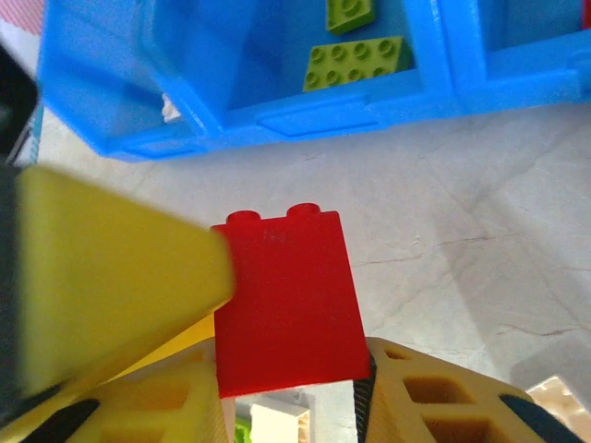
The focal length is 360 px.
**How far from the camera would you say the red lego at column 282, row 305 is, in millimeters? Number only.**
81

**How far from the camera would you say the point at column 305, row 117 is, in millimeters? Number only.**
208

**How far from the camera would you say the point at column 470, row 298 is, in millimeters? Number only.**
193

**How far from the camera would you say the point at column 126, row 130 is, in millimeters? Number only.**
342

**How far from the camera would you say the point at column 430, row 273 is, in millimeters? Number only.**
206

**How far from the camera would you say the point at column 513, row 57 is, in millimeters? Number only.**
142

